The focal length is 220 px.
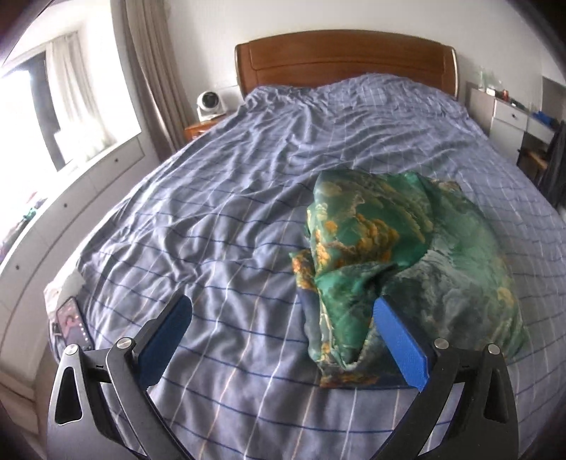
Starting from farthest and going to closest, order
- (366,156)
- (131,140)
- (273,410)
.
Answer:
(131,140), (366,156), (273,410)

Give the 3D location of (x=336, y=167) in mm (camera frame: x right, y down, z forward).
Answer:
(134, -164, 507)

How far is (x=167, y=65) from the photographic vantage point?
1.45m

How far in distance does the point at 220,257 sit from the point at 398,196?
0.28m

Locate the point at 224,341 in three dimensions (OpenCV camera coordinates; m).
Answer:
(-0.074, 0.138, 0.253)

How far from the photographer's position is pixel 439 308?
0.420ft

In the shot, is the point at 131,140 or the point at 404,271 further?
the point at 131,140

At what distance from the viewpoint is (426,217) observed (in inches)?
7.90

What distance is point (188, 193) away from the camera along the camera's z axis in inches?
20.76

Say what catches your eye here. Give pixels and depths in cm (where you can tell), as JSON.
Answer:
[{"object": "blue checked bedspread", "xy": [219, 226], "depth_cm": 40.0}, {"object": "wooden headboard", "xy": [347, 58], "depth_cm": 117.2}, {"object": "green patterned garment", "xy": [407, 269], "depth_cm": 15.6}, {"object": "phone", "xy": [73, 320]}, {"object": "small fan", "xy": [209, 104], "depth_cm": 166.4}]

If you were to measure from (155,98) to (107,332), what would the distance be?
2065 mm

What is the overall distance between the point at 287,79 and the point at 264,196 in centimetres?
148.8

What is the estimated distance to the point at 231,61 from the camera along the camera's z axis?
1.49m

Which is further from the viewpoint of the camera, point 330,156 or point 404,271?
point 330,156

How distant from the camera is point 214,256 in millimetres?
365

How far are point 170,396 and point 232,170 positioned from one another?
1.814 feet

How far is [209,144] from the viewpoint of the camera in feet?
2.53

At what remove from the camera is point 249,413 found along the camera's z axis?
176 mm
